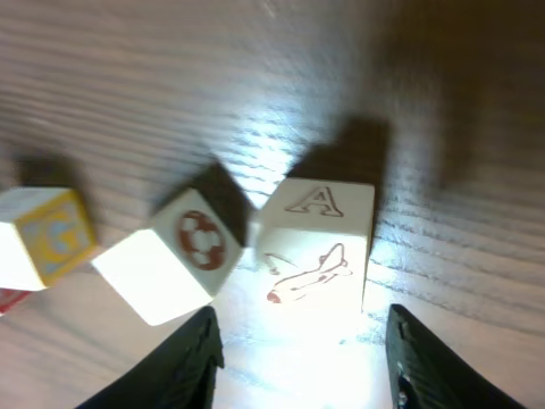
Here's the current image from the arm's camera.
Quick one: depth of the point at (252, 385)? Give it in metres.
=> The z-distance from the camera to the point at (252, 385) is 0.178 metres.
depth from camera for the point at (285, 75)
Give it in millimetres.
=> The z-distance from the camera to the point at (285, 75) is 107 millimetres.
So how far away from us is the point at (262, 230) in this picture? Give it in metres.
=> The point at (262, 230) lies at roughly 0.098 metres from the camera.
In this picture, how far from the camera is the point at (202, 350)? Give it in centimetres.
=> The camera sees the point at (202, 350) at a depth of 7.9 centimetres.
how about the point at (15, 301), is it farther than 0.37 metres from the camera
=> Nope
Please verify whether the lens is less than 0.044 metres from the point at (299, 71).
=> Nope
